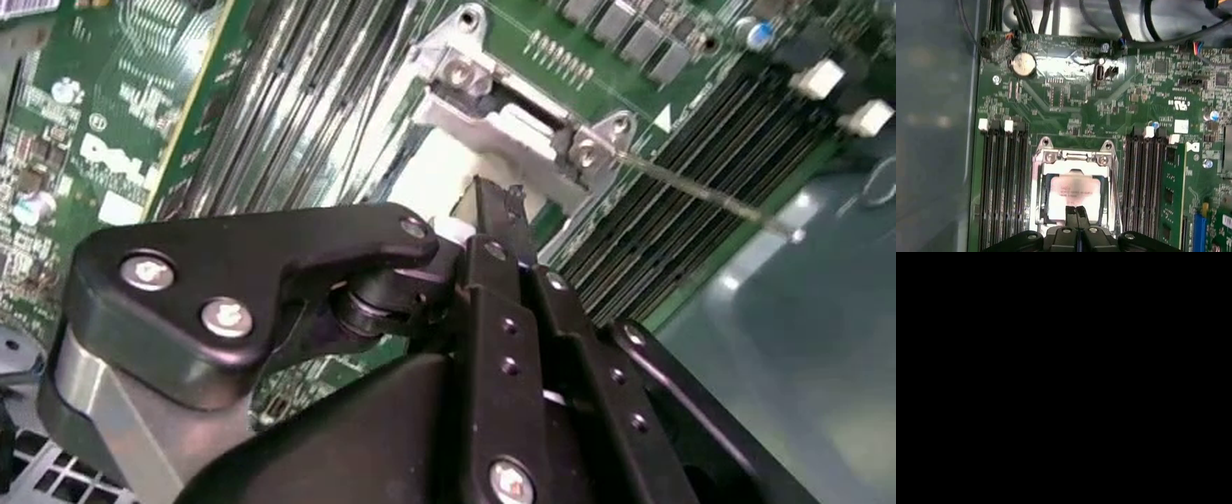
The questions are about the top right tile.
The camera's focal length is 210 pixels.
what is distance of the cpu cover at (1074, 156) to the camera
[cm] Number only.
17.9
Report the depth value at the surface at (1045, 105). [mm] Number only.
184
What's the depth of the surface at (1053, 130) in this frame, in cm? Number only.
18.4
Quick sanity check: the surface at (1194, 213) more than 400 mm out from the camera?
No
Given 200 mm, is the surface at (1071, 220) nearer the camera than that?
Yes
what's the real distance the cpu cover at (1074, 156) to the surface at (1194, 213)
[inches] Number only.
4.8
